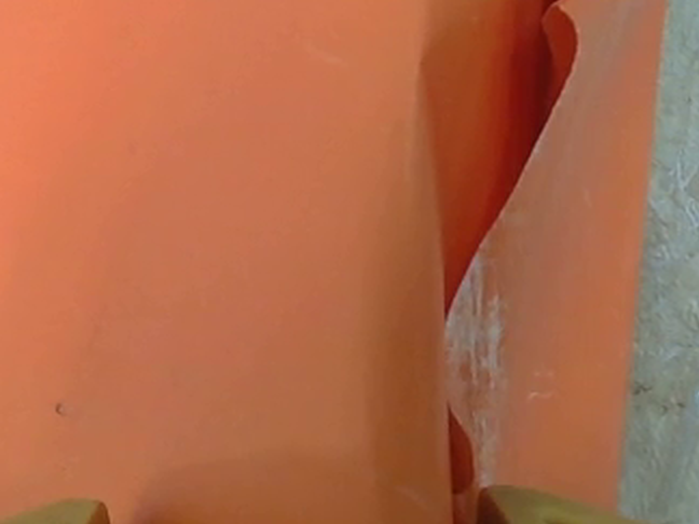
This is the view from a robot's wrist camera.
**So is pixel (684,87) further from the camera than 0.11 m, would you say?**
Yes

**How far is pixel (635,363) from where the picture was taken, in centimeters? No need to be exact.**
About 14 cm

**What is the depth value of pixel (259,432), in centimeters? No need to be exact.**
About 8 cm

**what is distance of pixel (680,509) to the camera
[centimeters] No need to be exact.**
About 13 cm

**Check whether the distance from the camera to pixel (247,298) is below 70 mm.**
No

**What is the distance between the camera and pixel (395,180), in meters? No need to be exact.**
About 0.08 m

